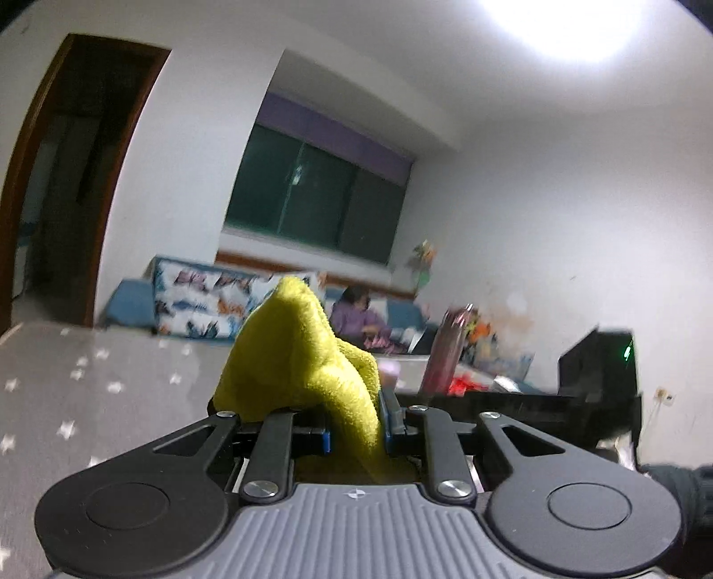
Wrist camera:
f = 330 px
Query: Tell me the distance between the spot at 112,109 and the spot at 375,344.
1. 3.53 m
2. 7.23 m
Result: 1
Query: What distance is the spot at 508,79 from the camera at?
1. 9.69 m
2. 4.45 m
3. 2.04 m
4. 0.94 m
Result: 3
Query: I'd like the distance from the camera to the spot at 142,352.
1. 0.48 m
2. 0.19 m
3. 0.30 m
Result: 1
